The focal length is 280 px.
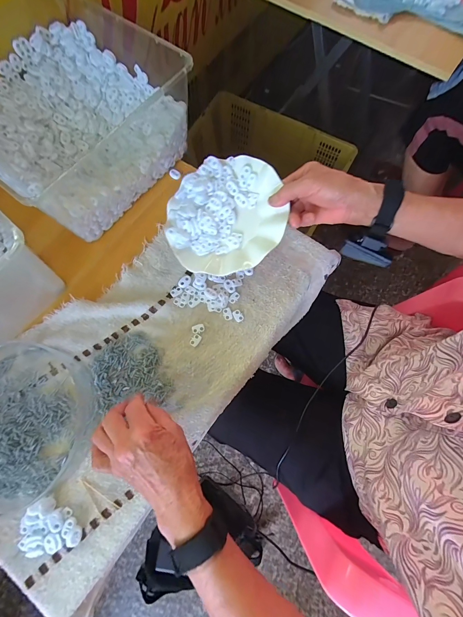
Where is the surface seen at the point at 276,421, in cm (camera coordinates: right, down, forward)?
(7.3, 18.4, 44.8)

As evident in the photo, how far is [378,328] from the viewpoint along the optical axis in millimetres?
470

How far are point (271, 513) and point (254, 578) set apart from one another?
1.983ft

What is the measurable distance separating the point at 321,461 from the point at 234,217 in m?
0.40

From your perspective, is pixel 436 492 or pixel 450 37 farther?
pixel 450 37

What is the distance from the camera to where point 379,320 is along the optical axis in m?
0.47

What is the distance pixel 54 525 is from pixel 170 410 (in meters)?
0.19

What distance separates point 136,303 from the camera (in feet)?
1.36

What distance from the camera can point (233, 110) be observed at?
0.90 m

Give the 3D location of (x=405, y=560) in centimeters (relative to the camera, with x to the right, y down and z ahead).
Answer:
(15.2, 22.0, 24.0)

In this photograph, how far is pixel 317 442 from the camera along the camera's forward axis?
435 mm

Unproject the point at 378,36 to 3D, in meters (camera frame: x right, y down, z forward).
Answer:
(0.279, -0.515, 0.522)

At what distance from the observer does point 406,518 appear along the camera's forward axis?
26.5 centimetres

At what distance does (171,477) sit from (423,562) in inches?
9.06

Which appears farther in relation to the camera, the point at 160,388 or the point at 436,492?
the point at 160,388

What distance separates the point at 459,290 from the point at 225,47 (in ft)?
3.67

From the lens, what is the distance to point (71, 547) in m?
0.34

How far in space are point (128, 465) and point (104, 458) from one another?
45 mm

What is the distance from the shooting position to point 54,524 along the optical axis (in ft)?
1.11

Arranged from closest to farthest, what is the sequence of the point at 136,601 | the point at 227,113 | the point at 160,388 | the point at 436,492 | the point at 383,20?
1. the point at 436,492
2. the point at 160,388
3. the point at 383,20
4. the point at 136,601
5. the point at 227,113

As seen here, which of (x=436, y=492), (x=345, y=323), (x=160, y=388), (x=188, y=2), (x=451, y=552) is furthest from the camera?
(x=188, y=2)

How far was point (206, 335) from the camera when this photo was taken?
1.354 ft

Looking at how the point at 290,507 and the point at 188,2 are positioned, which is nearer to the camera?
the point at 290,507
